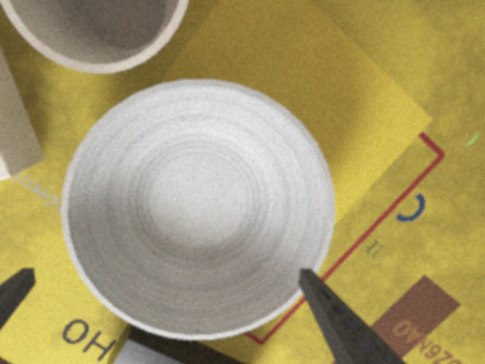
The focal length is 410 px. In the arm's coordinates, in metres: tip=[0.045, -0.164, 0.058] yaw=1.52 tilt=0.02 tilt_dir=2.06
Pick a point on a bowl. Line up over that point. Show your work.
Bowl: pixel (198, 208)
Going straight down, the gripper lands at: (175, 202)
Offset right in the picture ≈ 0.013 m
Offset up in the picture ≈ -0.004 m
Picture right, in the arm's axes = (cos(yaw), sin(yaw)) = (cos(1.52), sin(1.52)) = (0.051, 0.999)
Picture up, in the arm's axes = (-sin(yaw), cos(yaw)) = (-0.999, 0.051)
Move = offset right × picture right + offset up × picture up = 0.013 × (0.051, 0.999) + (-0.004) × (-0.999, 0.051) = (0.005, 0.013) m
Target = tip + move = (0.045, -0.164) + (0.005, 0.013) = (0.050, -0.151) m
Distance to move = √(0.005² + 0.013²) = 0.014 m
Lined up before the move (within 0.02 m)? 0.014 < 0.02, so yes
